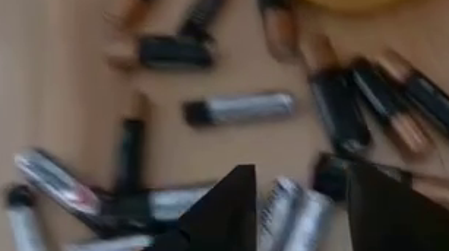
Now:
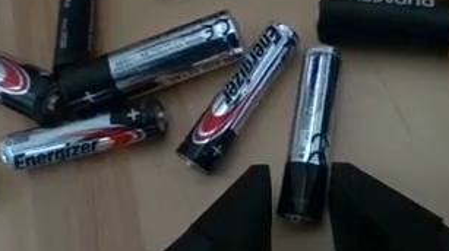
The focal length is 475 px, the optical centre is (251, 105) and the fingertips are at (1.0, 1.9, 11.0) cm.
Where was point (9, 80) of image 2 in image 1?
[79, 199]
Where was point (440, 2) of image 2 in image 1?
[404, 175]
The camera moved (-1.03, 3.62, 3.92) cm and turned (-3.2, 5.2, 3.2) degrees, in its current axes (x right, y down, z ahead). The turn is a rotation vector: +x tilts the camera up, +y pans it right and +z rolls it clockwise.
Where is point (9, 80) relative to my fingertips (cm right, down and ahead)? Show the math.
Same point in image 1: (79, 199)
Lens distortion: small
Without the rotation = (79, 199) rotated by (3.2, -5.2, -3.2) degrees = (36, 186)
Shift in y = 186 − 80 = 106 px
Pixels from centre = 186 − 105 = 81 px
Depth = (focal length × move down − pixels from centre × move ahead) / shift = (475 × 3.62 − 81 × 3.92) / 106 = (1719.5 − 317.52) / 106 = 1401.98 / 106 = 13.2 cm
Right of the camera = (x − centre x) × depth / focal length = (9 − 251) × 13.2 / 475 = -6.7 cm
Down from the camera = (y − centre y) × depth / focal length = (80 − 105) × 13.2 / 475 = -0.7 cm
From the fingertips = (right, down, depth) − fingertips = (-6.7, -0.7, 13.2) − (1.0, 1.9, 11.0) = (-7.7, -2.6, 2.2) cm
Is that point where the fingertips would close? no
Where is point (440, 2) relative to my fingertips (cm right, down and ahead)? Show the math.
Same point in image 1: (404, 175)
Lens distortion: small
Without the rotation = (404, 175) rotated by (3.2, -5.2, -3.2) degrees = (360, 140)
Shift in y = 140 − 2 = 138 px
Pixels from centre = 140 − 105 = 35 px
Depth = (focal length × move down − pixels from centre × move ahead) / shift = (475 × 3.62 − 35 × 3.92) / 138 = (1719.5 − 137.2) / 138 = 1582.3 / 138 = 11.5 cm
Right of the camera = (x − centre x) × depth / focal length = (440 − 251) × 11.5 / 475 = 4.6 cm
Down from the camera = (y − centre y) × depth / focal length = (2 − 105) × 11.5 / 475 = -2.5 cm
From the fingertips = (right, down, depth) − fingertips = (4.6, -2.5, 11.5) − (1.0, 1.9, 11.0) = (3.6, -4.4, 0.5) cm
Is that point where the fingertips would close? no
